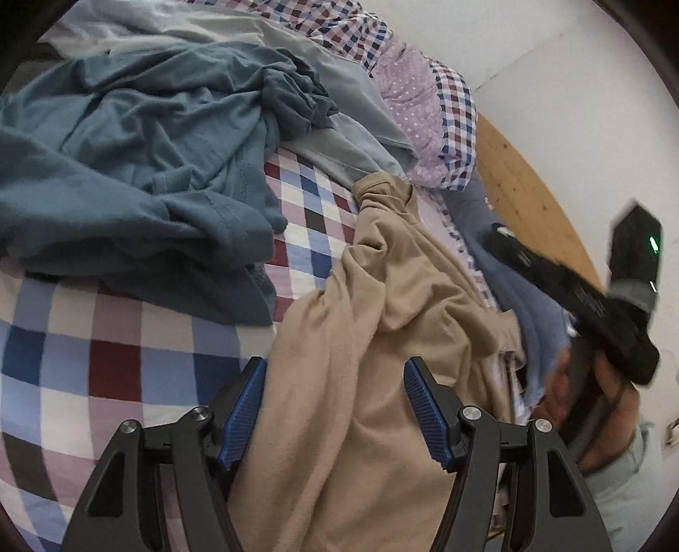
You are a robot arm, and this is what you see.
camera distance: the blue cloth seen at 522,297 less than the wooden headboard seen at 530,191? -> yes
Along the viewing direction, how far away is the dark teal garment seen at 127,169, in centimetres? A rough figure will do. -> about 10 centimetres
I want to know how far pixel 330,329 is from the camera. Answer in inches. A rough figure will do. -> about 6 inches
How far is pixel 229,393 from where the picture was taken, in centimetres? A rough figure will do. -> about 9 centimetres
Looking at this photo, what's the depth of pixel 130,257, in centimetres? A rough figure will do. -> about 9 centimetres
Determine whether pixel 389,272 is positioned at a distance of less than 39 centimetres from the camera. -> yes
